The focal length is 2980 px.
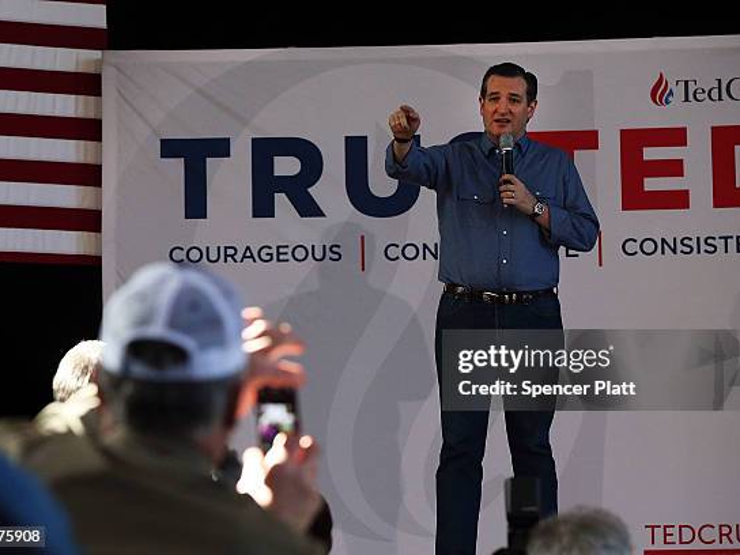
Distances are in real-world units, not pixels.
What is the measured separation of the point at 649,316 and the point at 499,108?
103cm

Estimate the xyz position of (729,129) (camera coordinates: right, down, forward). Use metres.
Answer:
(1.43, -0.59, 11.88)

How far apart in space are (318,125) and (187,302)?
8.97 m

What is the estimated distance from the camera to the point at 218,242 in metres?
11.9

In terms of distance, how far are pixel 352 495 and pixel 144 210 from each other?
147 centimetres

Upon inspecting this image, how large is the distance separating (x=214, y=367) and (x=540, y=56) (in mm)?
8965

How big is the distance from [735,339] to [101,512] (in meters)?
8.98

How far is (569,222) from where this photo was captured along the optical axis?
11.5 meters

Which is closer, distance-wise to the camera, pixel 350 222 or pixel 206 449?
pixel 206 449

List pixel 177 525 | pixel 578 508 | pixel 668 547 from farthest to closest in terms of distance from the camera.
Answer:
pixel 668 547 > pixel 578 508 > pixel 177 525

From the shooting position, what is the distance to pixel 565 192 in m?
11.7

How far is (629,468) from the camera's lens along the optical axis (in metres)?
11.5

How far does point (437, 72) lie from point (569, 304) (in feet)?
3.64

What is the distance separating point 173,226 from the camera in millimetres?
11984

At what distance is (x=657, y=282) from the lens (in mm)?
11681

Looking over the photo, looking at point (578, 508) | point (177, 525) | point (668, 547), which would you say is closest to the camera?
point (177, 525)

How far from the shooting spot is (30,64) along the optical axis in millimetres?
12483

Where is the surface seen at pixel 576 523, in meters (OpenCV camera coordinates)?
(0.35, 0.42, 5.09)

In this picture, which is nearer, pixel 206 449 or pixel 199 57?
pixel 206 449

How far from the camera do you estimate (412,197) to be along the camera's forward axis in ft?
38.9

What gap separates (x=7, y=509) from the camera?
2.58m

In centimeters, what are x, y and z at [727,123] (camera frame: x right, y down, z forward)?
(142, -62, 1188)

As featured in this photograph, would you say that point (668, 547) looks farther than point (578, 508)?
Yes
